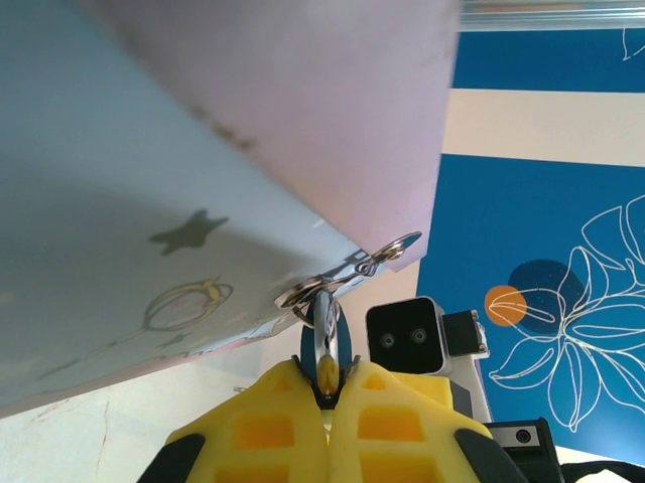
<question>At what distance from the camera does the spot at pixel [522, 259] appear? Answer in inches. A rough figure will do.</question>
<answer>24 in</answer>
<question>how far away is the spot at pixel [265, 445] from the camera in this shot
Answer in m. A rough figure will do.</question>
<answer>0.06 m</answer>
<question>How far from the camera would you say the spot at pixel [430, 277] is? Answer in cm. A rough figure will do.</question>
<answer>63 cm</answer>
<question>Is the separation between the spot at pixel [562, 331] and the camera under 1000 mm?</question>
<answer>yes</answer>
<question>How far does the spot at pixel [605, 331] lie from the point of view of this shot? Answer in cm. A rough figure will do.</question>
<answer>56 cm</answer>
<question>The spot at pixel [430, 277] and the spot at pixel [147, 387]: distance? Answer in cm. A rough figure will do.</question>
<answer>49 cm</answer>
